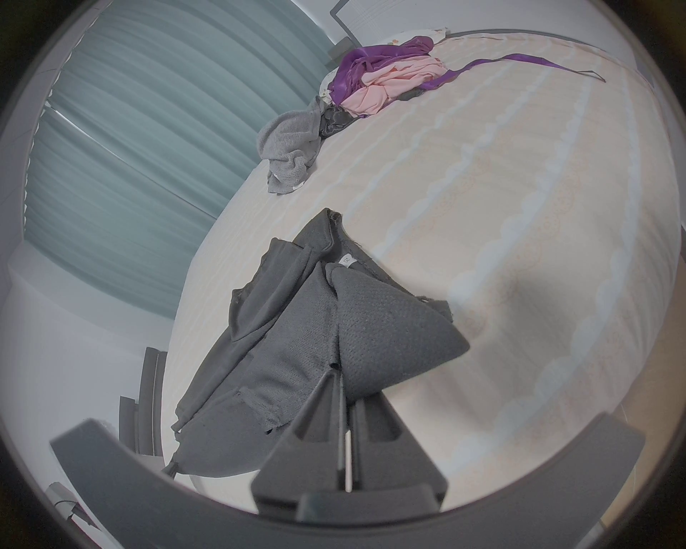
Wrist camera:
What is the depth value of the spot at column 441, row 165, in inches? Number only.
6.2
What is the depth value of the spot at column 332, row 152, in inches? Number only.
13.1
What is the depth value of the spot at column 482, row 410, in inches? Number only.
2.8
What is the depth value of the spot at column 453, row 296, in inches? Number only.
4.3
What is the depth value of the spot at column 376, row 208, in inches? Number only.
7.4
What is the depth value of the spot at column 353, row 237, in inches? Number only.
7.5
